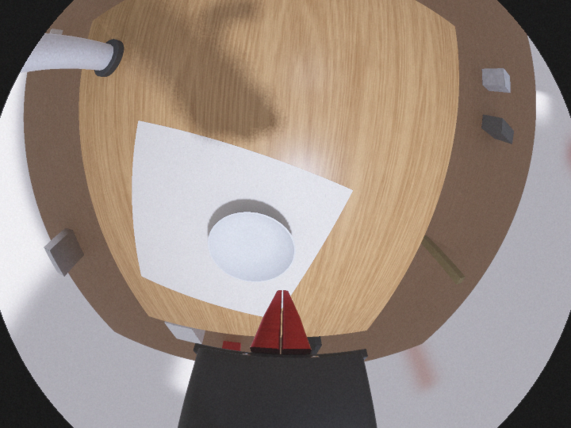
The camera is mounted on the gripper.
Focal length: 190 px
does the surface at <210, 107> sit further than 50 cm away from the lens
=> no
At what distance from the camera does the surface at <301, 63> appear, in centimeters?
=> 23.5
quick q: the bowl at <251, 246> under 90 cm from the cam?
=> yes
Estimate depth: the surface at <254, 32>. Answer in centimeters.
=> 20.3
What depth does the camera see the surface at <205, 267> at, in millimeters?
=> 420
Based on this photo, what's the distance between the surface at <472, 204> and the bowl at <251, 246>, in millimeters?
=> 2521
